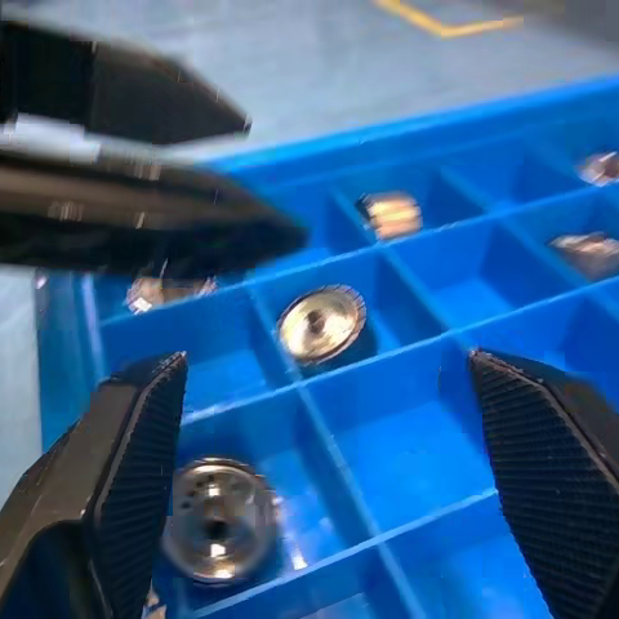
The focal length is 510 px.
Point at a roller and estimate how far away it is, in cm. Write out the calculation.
Position in the image: (209, 517)
Edge pixels: (212, 585), (236, 461)
Size in the image = √((236 − 212)² + (585 − 461)²) = 126 px
Physical size ≈ 3.4 cm
Depth = focal length × physical size ÷ size in the image = 510 × 3.4 ÷ 126 = 13.8 cm
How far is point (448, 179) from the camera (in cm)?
24.2
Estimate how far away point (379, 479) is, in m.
0.170
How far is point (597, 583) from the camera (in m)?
0.065
